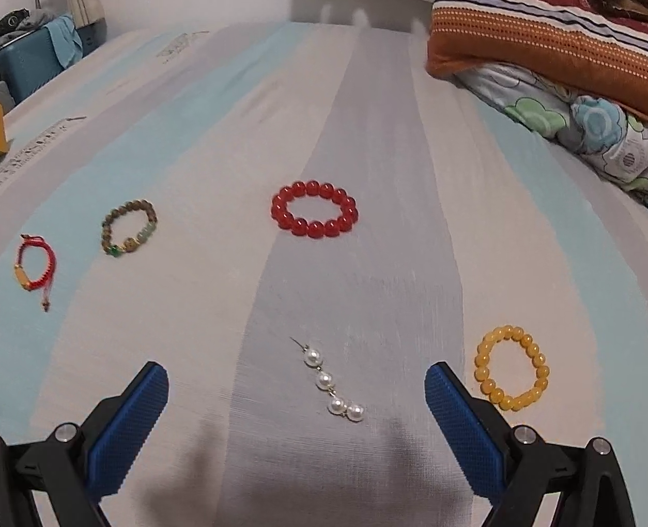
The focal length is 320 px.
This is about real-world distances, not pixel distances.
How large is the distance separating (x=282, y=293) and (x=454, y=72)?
68.4cm

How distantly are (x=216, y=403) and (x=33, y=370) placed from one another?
0.153 metres

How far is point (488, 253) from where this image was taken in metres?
0.262

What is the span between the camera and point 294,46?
0.680 m

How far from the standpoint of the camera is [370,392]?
178 mm

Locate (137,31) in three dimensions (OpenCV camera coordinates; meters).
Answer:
(-0.683, -0.906, 0.815)

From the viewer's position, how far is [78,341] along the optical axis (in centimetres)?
17.4

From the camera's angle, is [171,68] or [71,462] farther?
[171,68]

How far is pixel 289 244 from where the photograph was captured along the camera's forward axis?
24.8cm

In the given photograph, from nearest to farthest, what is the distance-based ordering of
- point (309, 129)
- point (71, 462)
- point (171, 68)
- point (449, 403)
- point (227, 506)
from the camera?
1. point (71, 462)
2. point (449, 403)
3. point (227, 506)
4. point (309, 129)
5. point (171, 68)

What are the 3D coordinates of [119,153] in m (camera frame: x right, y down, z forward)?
(-0.263, -0.147, 0.335)

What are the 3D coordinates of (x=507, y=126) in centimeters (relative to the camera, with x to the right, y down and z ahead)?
(37.1, -27.5, 52.1)

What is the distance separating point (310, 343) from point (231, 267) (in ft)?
0.271

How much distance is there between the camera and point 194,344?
7.32 inches

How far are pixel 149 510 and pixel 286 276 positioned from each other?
0.182m

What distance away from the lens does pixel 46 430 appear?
0.421 ft

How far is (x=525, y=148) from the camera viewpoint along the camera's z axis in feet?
1.519

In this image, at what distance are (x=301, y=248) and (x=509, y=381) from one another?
186 mm

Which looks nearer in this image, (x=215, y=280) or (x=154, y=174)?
(x=215, y=280)

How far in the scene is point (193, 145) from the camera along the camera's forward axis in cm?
34.6

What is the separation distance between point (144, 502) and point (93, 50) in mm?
1538

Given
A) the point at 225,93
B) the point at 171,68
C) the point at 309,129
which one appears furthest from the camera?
the point at 171,68

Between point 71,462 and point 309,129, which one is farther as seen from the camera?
point 309,129
